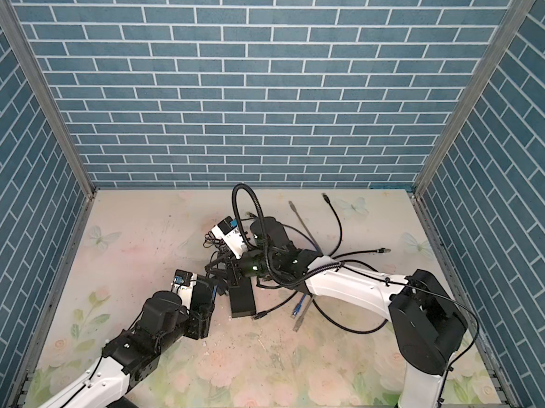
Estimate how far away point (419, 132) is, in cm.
109.9
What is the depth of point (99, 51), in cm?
90.3
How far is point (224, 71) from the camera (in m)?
0.942
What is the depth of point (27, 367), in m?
0.890
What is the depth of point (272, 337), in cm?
89.7
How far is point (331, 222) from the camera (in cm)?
115.6
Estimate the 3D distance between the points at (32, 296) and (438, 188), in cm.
130.9
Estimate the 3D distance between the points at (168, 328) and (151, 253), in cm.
44.7
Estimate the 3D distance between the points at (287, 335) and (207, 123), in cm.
66.4
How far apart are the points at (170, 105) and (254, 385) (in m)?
0.799
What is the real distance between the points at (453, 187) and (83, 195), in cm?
125.6
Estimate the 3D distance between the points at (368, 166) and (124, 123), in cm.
82.7
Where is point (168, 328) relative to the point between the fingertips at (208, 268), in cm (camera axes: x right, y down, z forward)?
-5.8, 8.7, -18.5
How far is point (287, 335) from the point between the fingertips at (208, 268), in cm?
28.0
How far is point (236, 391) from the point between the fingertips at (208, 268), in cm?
29.6
